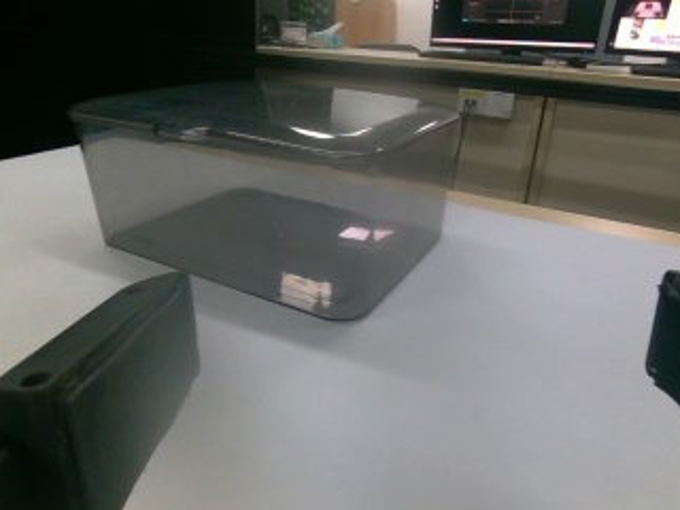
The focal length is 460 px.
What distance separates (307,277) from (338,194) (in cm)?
5.5

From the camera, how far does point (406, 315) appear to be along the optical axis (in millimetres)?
275

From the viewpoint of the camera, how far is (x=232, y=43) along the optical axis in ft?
4.52

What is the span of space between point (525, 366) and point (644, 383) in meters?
0.06

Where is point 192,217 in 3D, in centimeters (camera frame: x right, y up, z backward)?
(-9.1, 2.3, -29.6)

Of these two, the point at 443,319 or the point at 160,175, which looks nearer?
the point at 443,319

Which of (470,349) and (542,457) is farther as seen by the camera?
(470,349)

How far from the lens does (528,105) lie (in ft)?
4.47

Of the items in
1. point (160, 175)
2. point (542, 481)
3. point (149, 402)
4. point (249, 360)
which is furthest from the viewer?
point (160, 175)

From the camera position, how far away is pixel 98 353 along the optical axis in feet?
0.21

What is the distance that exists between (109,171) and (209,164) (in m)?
0.10

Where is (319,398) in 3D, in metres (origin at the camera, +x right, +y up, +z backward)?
(-0.009, -0.067, -0.217)

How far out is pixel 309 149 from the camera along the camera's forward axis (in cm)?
23.1

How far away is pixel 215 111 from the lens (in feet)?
0.95

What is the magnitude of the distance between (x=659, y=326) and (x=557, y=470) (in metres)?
0.13

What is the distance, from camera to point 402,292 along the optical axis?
0.984 feet

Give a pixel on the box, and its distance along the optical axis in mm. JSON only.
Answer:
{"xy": [270, 192], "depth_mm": 253}

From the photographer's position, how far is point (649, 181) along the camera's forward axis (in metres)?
1.30
